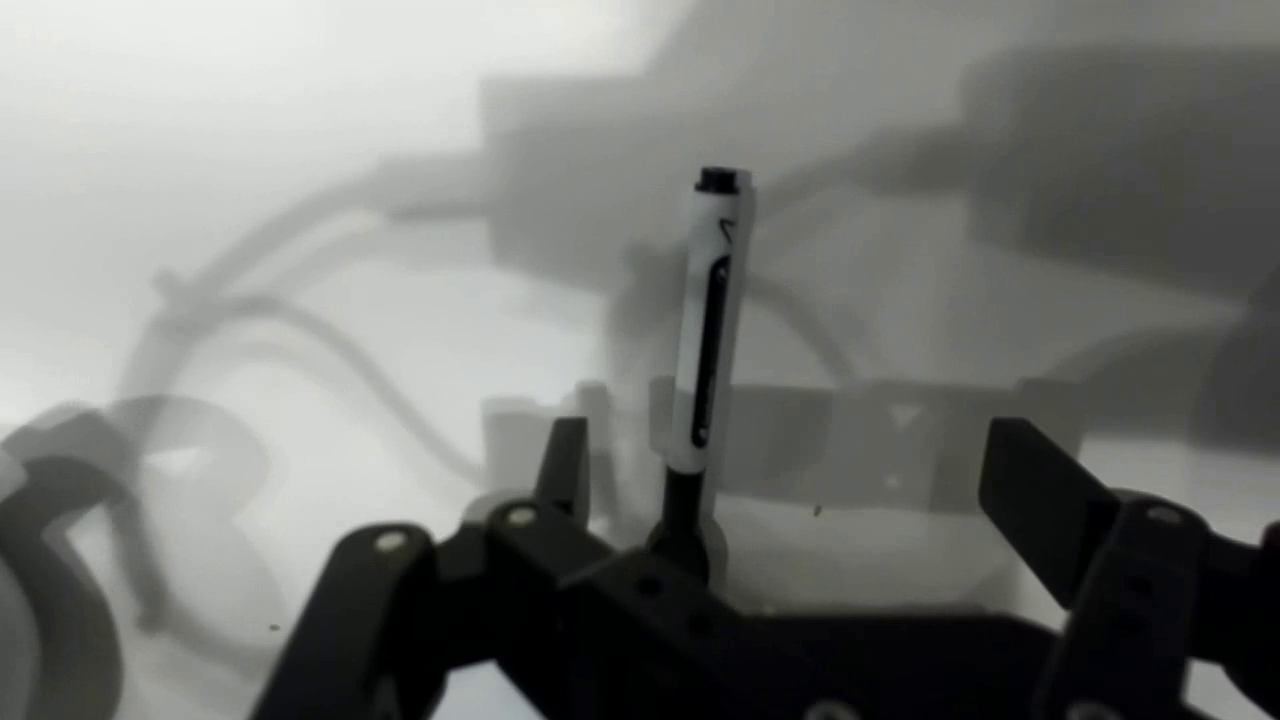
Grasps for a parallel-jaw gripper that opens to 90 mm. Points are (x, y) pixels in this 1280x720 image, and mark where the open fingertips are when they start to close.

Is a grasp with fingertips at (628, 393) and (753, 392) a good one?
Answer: Yes

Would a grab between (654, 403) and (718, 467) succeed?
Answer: No

